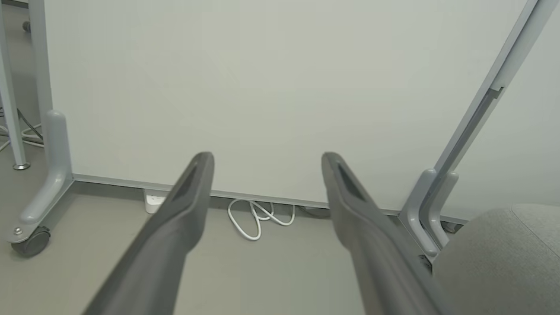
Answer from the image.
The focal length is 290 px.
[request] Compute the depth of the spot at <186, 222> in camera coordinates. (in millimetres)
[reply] It's 80 mm away.
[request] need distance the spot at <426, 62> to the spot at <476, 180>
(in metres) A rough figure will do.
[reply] Looks like 0.45 m.
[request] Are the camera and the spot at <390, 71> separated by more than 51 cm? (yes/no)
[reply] Yes.
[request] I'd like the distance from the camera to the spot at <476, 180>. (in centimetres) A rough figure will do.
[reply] I'd estimate 88 cm.
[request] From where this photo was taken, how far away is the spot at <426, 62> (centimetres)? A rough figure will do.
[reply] The depth is 65 cm.
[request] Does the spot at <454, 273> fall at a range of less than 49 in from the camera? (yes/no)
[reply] Yes.
